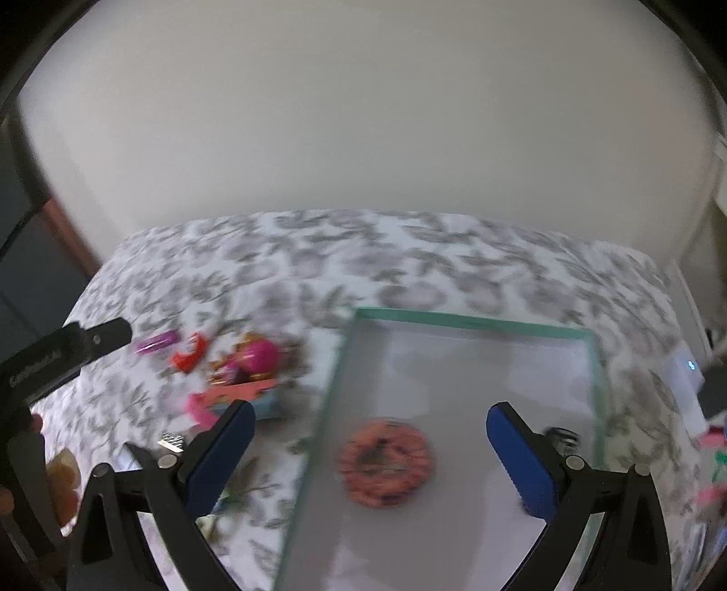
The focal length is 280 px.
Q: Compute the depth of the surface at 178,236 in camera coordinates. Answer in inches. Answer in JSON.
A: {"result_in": 19.1}
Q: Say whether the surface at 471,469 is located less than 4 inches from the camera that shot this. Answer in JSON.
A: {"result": false}
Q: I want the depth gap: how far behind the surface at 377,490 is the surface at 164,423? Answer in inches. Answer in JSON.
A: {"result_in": 2.9}
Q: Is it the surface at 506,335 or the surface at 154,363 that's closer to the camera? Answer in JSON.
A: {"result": "surface at 506,335"}
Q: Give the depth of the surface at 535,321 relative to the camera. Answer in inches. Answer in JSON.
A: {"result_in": 10.0}
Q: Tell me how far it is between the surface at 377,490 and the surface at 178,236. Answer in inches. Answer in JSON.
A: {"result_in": 23.8}
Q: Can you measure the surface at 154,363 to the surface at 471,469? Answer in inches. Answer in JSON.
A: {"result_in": 15.4}
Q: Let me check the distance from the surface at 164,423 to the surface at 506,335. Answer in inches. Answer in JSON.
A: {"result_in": 14.8}
